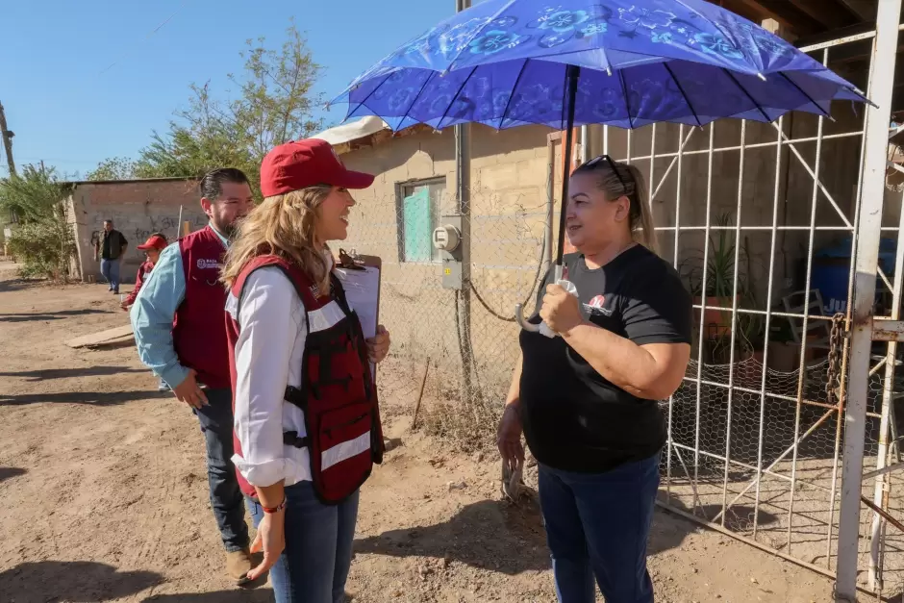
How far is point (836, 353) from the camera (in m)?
2.332
